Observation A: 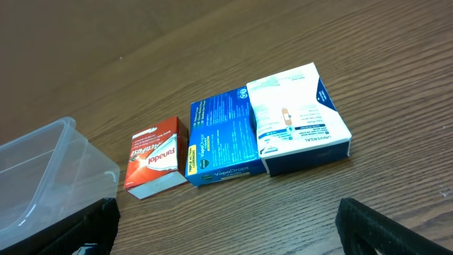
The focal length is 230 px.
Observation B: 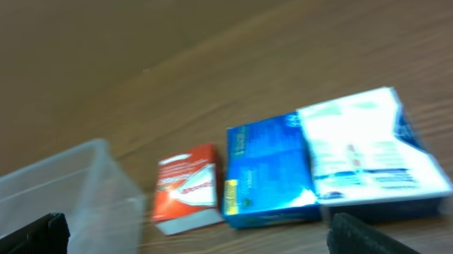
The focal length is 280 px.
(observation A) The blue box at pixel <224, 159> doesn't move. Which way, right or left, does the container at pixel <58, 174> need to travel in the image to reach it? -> right
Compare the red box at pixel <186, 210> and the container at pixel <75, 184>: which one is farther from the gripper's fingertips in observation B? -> container
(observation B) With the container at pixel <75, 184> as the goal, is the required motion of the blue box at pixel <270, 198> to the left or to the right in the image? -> left
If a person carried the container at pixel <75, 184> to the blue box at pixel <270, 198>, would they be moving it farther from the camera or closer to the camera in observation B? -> closer
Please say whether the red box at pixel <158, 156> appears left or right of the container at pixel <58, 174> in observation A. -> right
